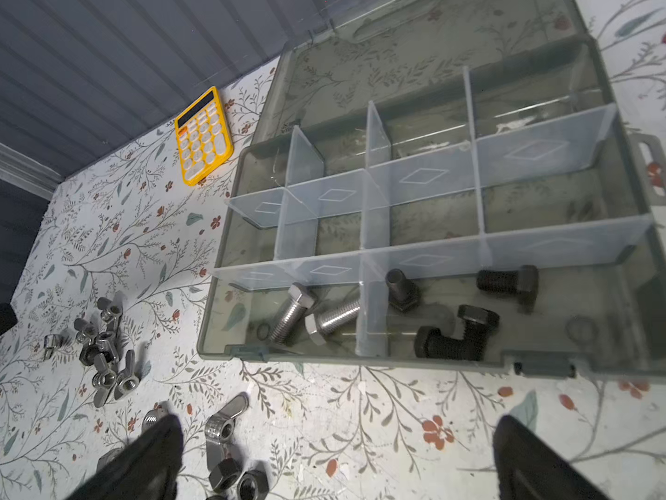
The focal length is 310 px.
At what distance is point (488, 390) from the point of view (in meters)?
0.196

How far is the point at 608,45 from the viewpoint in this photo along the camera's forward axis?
238 millimetres

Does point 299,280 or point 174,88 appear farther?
point 174,88

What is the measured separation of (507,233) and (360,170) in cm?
10.9

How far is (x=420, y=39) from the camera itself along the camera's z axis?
1.099ft

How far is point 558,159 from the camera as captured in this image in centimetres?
20.7

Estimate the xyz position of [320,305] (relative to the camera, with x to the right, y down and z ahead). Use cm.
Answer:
(-1.1, 4.5, 27.5)

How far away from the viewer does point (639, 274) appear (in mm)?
161

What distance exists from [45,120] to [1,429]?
0.500 m

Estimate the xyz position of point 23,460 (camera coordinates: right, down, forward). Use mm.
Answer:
(-384, 246, 394)

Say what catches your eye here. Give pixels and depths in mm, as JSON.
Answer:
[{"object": "winged nut", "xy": [222, 428], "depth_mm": 260}]

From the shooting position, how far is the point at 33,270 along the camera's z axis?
0.588 m

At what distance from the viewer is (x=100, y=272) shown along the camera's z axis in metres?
0.473

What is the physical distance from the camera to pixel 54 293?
0.518m

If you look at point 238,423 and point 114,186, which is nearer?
point 238,423

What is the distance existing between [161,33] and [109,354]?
0.429 metres

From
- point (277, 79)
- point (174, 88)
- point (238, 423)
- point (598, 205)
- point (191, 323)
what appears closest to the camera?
point (598, 205)

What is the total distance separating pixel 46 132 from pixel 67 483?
1.995 ft
